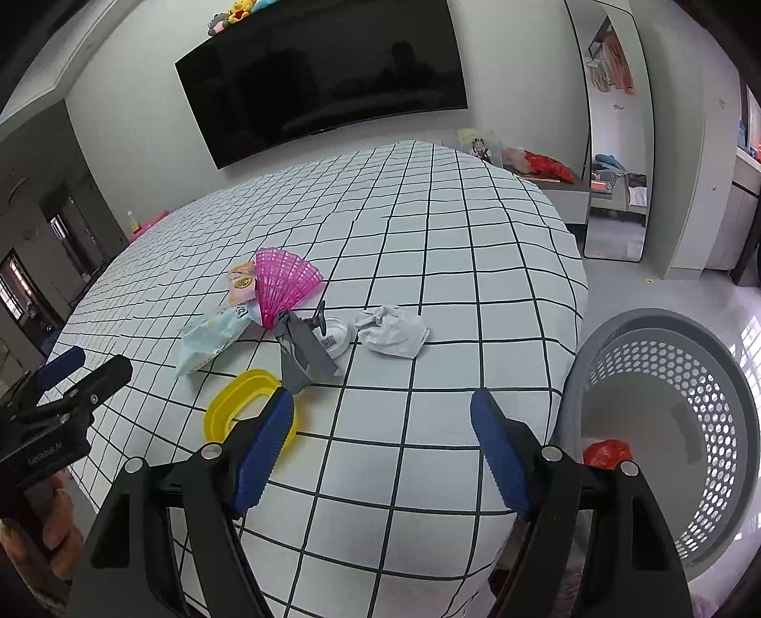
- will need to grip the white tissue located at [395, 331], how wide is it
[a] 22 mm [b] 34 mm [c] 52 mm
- [b]
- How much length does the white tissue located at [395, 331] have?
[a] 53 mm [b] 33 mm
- [a]
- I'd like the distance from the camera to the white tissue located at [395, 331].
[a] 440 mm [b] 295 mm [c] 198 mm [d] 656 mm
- [c]
